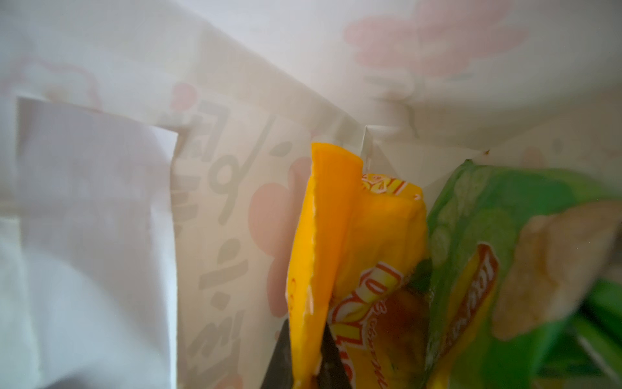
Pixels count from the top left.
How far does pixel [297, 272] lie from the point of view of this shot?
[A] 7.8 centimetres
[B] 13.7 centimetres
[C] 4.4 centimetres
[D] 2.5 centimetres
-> A
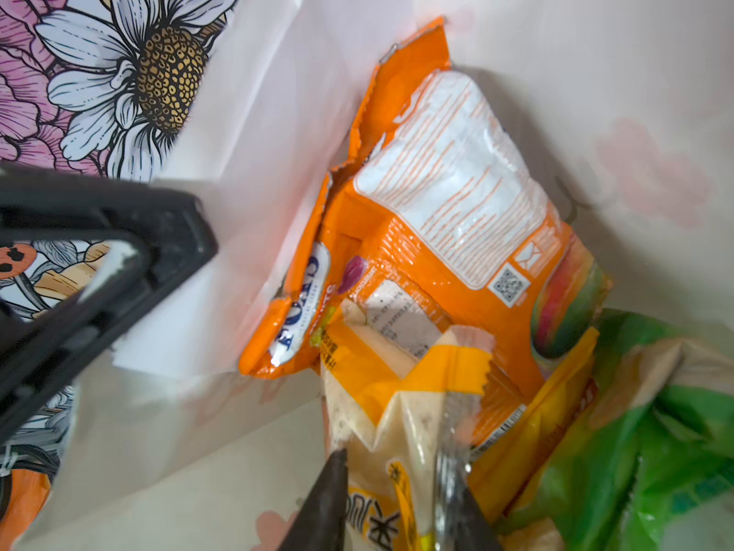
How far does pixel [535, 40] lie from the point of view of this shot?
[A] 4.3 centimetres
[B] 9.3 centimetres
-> B
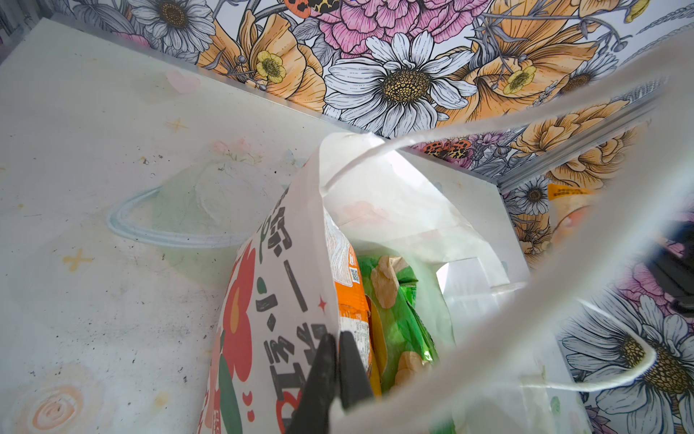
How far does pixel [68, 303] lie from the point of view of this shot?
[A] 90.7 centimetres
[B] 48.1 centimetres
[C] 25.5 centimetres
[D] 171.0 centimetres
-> C
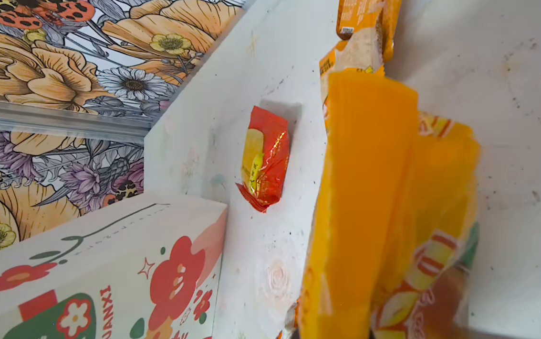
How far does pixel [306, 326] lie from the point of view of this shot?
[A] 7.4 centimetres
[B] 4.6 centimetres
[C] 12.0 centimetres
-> A
